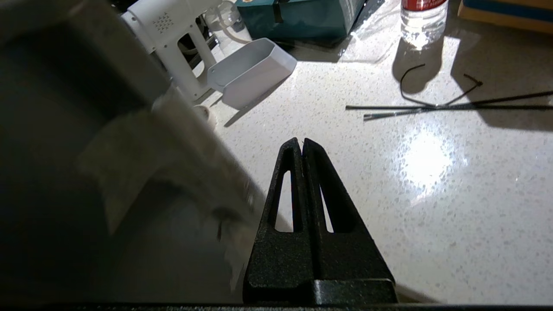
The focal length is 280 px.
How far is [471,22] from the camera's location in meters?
0.42

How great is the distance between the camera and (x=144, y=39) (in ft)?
1.42

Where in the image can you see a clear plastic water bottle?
(421, 22)

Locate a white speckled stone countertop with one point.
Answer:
[388,185]

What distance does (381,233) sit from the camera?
1.032ft

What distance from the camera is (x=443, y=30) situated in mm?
424

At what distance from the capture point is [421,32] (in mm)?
406

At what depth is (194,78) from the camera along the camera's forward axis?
0.52 metres

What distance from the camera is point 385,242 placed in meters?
0.31
